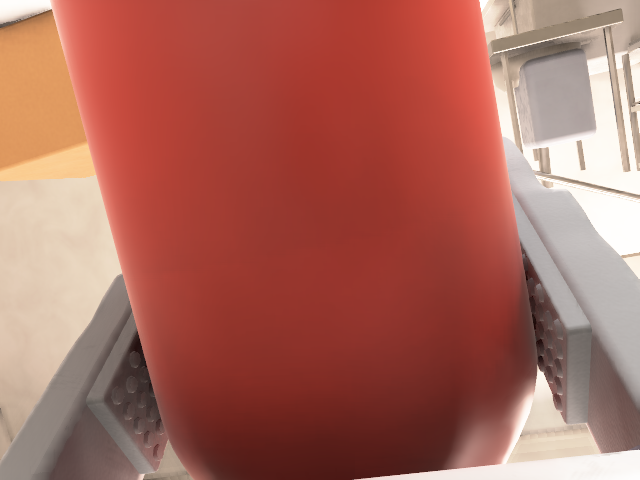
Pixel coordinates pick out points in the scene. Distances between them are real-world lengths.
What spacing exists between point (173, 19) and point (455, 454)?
0.069 meters

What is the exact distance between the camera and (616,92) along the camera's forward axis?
2216 mm

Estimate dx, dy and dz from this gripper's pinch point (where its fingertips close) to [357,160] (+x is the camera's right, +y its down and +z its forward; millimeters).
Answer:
(-1, 3, -83)

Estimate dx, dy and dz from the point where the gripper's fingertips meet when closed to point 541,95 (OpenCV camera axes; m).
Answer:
(1.029, -0.662, 2.193)

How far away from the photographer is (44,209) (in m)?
4.281

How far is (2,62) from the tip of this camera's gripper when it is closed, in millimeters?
725

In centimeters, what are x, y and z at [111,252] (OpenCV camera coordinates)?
(-176.9, 10.6, 425.1)

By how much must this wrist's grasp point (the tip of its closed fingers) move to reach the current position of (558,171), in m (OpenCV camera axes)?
(1.729, -0.485, 3.497)

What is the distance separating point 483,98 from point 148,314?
2.38 inches

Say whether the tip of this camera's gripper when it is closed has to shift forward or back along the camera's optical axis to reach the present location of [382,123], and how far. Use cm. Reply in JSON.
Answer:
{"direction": "back", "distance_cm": 8.2}

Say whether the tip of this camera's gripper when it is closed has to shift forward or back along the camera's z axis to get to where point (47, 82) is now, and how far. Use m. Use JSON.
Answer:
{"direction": "forward", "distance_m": 0.528}

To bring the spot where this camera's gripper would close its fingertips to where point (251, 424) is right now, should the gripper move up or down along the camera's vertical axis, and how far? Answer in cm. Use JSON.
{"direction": "down", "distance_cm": 3.8}

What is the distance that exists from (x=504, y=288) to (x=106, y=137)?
0.206 ft

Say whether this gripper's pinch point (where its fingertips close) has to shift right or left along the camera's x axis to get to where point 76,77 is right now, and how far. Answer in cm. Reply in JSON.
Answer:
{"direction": "left", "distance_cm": 4.2}

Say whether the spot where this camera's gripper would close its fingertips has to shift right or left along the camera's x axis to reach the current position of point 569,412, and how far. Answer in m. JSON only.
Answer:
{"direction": "right", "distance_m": 0.035}

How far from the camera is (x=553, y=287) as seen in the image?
78 millimetres

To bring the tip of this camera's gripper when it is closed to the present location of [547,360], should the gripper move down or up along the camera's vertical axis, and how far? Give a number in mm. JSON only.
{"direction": "down", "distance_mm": 33}

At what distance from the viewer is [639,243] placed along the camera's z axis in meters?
3.636

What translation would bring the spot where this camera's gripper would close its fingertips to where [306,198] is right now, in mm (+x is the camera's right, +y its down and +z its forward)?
(-7, 8, -83)

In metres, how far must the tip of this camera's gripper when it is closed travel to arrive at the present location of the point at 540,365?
0.075
